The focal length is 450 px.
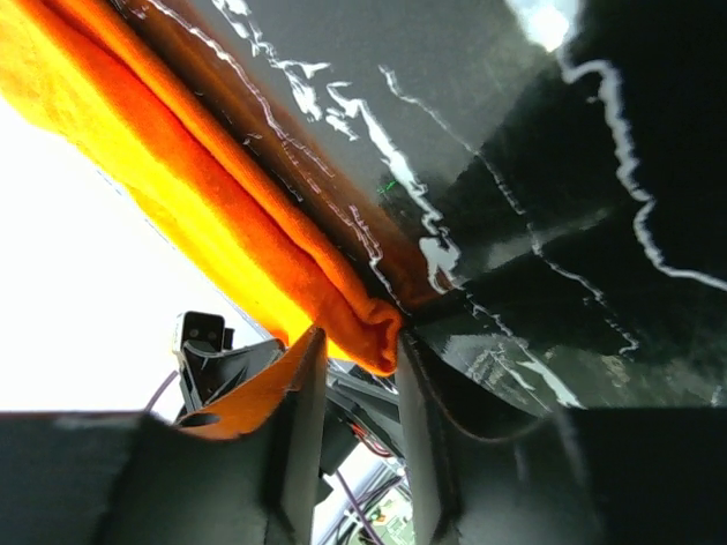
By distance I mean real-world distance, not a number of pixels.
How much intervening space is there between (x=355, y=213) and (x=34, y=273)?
2.477ft

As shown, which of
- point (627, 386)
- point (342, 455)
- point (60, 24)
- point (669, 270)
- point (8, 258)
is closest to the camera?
point (669, 270)

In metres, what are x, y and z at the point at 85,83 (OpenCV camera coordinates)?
(-0.079, -0.054, 0.129)

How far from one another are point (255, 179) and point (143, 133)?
34mm

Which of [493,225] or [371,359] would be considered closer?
[493,225]

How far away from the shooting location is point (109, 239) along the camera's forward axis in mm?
714

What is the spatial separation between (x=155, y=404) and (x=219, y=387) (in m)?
0.447

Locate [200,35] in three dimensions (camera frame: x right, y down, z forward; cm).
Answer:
(-3.6, -5.3, 10.0)

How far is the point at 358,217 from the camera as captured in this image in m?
0.111

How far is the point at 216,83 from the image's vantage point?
0.373ft

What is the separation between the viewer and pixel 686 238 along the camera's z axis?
5.0 cm

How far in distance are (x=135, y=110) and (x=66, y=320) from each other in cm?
69.5

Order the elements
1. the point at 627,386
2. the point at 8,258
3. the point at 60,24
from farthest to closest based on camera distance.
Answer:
the point at 8,258 → the point at 60,24 → the point at 627,386

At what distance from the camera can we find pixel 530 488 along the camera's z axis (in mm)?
41

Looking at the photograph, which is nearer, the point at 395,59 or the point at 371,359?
the point at 395,59

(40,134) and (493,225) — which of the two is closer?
(493,225)

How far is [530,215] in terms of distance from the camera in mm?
66

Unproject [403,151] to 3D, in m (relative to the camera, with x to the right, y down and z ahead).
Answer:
(0.007, -0.021, 0.078)

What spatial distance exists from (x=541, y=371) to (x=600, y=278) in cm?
4.1

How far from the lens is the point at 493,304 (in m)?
0.094

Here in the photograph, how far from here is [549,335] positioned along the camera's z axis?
0.286 feet

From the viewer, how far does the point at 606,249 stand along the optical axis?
61mm

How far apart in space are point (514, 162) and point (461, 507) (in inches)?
1.84
